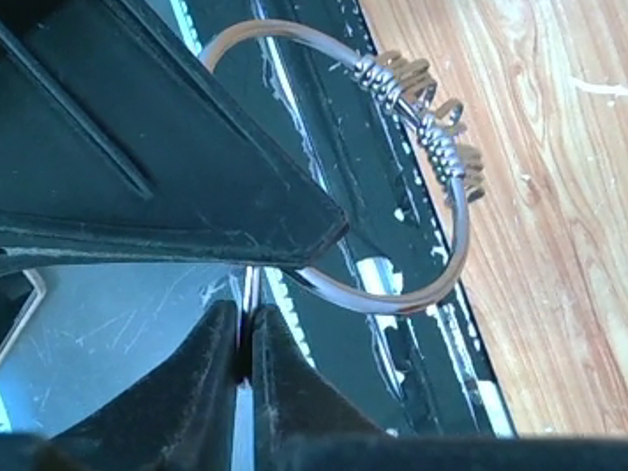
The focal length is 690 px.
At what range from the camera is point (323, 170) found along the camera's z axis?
463 millimetres

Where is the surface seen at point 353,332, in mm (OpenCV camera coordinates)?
(26, 66, 468)

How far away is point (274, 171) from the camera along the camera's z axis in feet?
0.432

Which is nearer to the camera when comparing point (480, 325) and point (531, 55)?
point (531, 55)

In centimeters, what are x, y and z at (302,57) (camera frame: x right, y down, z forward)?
(-0.8, -11.9, 45.9)

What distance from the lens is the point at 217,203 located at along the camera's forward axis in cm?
13.0

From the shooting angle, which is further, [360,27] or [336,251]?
[336,251]

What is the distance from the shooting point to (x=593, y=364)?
15.96 inches

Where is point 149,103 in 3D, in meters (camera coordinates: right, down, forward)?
(-0.033, -0.026, 0.134)

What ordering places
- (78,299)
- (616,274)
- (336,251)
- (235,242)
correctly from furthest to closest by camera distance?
(78,299) → (336,251) → (616,274) → (235,242)

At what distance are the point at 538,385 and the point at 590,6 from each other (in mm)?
220

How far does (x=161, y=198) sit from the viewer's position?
0.427ft

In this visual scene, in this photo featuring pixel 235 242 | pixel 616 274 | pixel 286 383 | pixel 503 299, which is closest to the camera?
pixel 286 383

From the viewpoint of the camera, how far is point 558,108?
0.393 meters

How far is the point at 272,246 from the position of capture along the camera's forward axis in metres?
0.129

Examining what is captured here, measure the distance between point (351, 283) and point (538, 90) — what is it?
168 mm

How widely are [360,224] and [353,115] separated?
7.2 cm

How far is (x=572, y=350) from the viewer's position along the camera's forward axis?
0.409 m

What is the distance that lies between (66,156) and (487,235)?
0.328m

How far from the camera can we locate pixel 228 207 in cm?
13.0

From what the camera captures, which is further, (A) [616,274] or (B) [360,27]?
(B) [360,27]

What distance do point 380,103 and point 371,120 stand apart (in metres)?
0.013

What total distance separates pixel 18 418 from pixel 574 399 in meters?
0.498
